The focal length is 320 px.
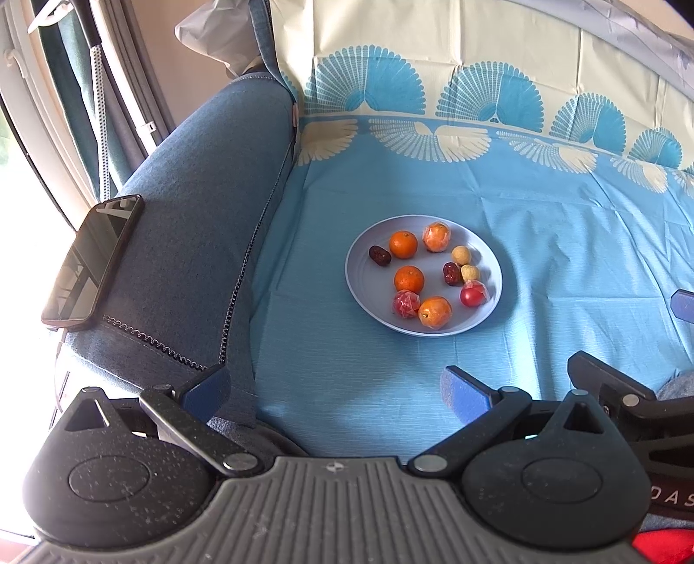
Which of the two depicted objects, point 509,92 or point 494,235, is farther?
point 509,92

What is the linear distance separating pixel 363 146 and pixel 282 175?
18.0 centimetres

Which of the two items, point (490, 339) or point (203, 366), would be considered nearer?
point (203, 366)

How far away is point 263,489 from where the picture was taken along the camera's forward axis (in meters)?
0.051

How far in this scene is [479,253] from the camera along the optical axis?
386 mm

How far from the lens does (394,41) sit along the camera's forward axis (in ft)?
1.630

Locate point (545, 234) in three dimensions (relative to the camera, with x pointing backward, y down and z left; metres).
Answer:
(-0.416, -0.085, -0.317)

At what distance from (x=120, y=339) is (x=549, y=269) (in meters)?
0.490

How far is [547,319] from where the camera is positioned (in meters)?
0.328

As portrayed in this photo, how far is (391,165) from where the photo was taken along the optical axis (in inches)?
21.63

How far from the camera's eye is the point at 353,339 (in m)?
0.340

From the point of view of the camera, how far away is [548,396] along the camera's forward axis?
27.2 cm

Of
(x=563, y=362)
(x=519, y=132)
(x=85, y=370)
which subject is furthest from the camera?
(x=519, y=132)

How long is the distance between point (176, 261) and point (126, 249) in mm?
51

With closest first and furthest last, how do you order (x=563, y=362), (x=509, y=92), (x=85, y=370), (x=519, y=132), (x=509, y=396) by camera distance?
1. (x=509, y=396)
2. (x=85, y=370)
3. (x=563, y=362)
4. (x=509, y=92)
5. (x=519, y=132)

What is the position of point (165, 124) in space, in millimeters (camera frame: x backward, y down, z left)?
(-804, -512, 535)

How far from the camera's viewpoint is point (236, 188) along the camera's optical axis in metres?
0.383

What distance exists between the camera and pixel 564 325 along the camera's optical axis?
1.052 feet

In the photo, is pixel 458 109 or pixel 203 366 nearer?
pixel 203 366

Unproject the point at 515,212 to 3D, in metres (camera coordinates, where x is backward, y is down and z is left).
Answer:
(-0.450, -0.124, -0.282)

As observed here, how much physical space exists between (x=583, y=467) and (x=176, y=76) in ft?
3.577

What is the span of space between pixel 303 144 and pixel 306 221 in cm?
25.7

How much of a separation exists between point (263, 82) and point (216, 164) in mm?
328
